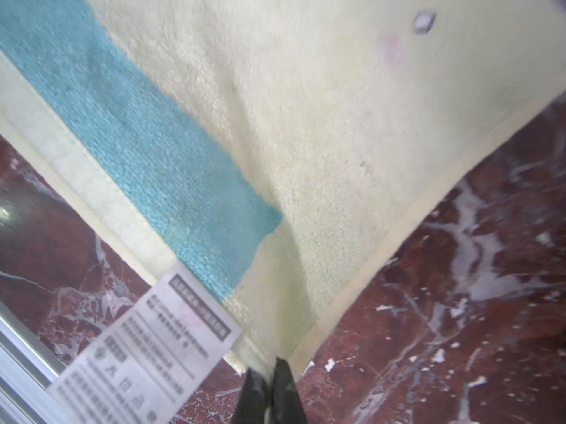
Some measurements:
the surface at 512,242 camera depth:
6.3 in
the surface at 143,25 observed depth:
4.7 in
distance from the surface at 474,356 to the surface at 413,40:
6.9 in
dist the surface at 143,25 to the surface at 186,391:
5.8 in
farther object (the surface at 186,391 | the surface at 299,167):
The surface at 299,167
